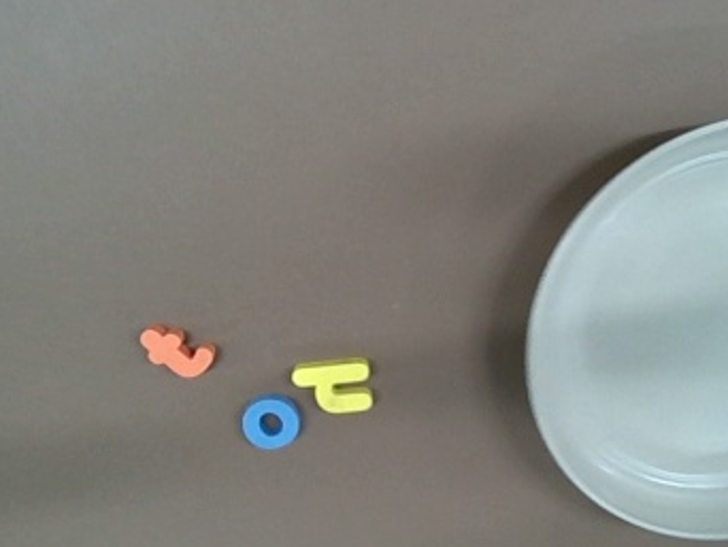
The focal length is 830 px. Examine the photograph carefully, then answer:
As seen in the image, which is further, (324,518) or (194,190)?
(324,518)

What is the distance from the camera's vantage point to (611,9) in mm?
333

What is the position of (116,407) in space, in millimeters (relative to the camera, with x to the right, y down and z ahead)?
(-111, 61, 378)

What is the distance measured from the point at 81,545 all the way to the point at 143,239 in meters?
0.155

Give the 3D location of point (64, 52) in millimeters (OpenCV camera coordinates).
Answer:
(-116, -86, 338)

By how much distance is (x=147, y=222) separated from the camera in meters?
0.356

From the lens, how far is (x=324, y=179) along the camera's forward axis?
0.351 meters

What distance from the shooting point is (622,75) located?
13.36 inches

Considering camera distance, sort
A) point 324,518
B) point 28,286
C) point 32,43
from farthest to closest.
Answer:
point 324,518 → point 28,286 → point 32,43

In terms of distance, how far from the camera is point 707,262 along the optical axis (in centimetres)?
35.7

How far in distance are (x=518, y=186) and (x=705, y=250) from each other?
0.294ft

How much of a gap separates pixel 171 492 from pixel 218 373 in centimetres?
6.5

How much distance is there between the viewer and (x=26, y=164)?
350 mm

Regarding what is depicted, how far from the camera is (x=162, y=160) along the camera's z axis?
34.9 centimetres

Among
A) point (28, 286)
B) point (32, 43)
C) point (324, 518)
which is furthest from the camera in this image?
point (324, 518)

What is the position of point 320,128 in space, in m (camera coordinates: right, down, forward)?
(-0.017, -0.059, 0.346)

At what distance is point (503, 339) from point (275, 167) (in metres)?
0.125

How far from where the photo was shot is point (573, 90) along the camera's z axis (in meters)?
0.341

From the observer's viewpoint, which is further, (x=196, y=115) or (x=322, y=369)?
(x=322, y=369)

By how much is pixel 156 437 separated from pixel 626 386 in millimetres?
218

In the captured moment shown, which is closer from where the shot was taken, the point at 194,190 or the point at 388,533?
the point at 194,190

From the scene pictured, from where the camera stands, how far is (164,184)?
13.85 inches

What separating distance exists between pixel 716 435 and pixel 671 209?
0.379 feet
